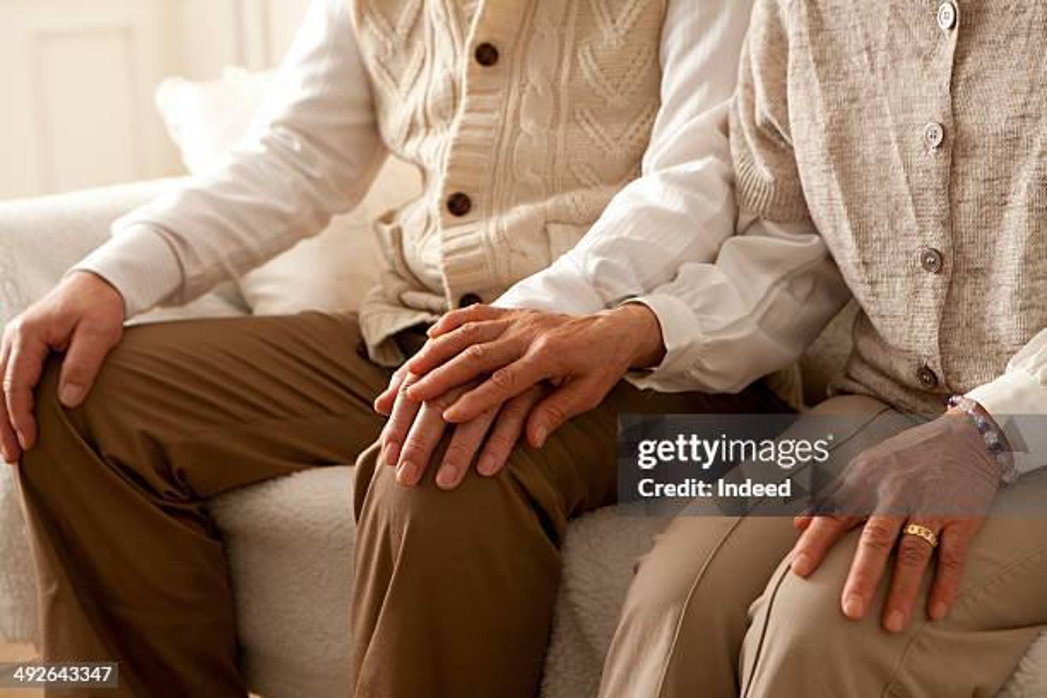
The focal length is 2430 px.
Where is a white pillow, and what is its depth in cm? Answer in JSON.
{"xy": [313, 257], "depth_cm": 258.9}
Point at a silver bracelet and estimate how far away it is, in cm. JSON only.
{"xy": [989, 437], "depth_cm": 185.7}
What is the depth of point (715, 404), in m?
2.168
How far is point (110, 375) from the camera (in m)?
2.219
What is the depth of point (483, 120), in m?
2.283
